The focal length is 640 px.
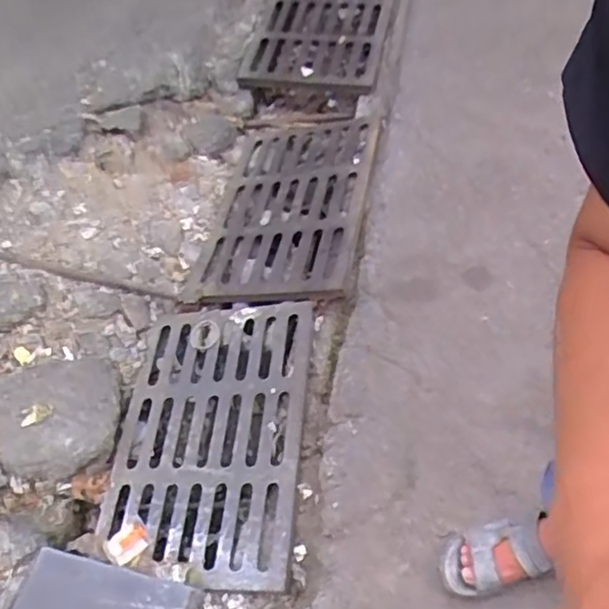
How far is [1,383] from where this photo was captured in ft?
4.525

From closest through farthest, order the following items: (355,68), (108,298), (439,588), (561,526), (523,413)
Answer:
(561,526), (439,588), (523,413), (108,298), (355,68)

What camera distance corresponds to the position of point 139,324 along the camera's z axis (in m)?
1.552

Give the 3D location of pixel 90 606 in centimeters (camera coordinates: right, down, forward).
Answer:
(-36.0, 50.6, 106.8)

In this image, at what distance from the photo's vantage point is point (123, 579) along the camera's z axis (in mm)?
1094

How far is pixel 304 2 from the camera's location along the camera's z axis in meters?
2.451

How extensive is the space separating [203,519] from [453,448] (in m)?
0.494

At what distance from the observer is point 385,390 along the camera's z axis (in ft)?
4.206

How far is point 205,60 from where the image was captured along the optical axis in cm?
219.5

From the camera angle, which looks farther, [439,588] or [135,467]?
[135,467]

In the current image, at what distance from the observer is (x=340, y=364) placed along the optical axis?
4.326ft

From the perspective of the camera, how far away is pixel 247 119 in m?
2.139

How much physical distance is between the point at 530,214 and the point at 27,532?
4.187 feet

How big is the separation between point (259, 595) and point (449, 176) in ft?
3.446

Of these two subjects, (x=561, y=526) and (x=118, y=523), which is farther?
(x=118, y=523)

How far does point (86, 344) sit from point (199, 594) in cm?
64.6

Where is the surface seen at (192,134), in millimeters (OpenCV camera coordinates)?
(-360, -548, 2049)

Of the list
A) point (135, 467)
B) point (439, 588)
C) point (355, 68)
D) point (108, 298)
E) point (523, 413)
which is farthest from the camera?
point (355, 68)

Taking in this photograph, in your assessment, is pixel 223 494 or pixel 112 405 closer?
pixel 223 494

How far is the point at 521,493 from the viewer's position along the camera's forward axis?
115.5 centimetres

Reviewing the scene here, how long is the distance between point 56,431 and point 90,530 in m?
0.215

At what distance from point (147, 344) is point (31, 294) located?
292 mm

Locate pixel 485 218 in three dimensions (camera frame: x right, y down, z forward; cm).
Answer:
(41.8, -19.9, 147.3)
